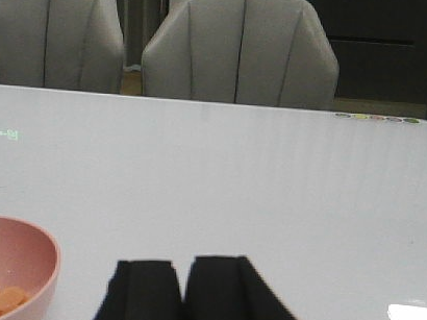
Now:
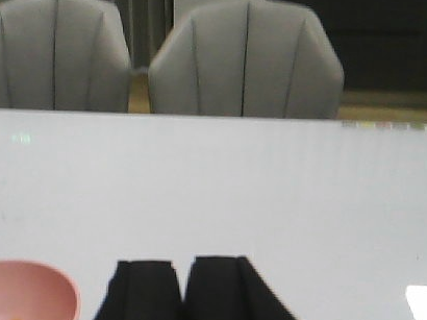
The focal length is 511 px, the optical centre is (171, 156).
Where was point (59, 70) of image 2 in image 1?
[51, 51]
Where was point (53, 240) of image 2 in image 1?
[35, 207]
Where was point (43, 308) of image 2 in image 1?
[20, 268]
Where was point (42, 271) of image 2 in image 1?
[20, 230]
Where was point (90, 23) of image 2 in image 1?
[84, 2]
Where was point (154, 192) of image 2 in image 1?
[143, 167]
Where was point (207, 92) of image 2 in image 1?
[200, 80]
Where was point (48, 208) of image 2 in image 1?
[31, 177]
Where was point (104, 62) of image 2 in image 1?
[97, 44]
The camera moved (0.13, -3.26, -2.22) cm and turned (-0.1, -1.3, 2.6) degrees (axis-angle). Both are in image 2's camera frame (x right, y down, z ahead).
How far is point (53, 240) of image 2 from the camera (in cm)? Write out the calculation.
Same point in image 1: (35, 207)
Lens distortion: small
Without the rotation = (35, 207) rotated by (0.1, 1.3, -2.6) degrees = (50, 212)
Disparity in y = 212 − 240 = -28 px
Pixels from centre = 212 − 156 = 56 px
Depth = (focal length × move down − pixels from centre × move ahead) ÷ disparity = (511 × (-3.26) − 56 × (-2.22)) ÷ (-28) = (-1665.86 − (-124.32)) ÷ (-28) = -1541.54 ÷ (-28) = 55.1 cm
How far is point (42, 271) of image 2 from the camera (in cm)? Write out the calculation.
Same point in image 1: (20, 230)
Lens distortion: small
Without the rotation = (20, 230) rotated by (0.1, 1.3, -2.6) degrees = (36, 235)
Disparity in y = 235 − 271 = -36 px
Pixels from centre = 235 − 156 = 79 px
Depth = (focal length × move down − pixels from centre × move ahead) ÷ disparity = (511 × (-3.26) − 79 × (-2.22)) ÷ (-36) = (-1665.86 − (-175.38)) ÷ (-36) = -1490.48 ÷ (-36) = 41.4 cm
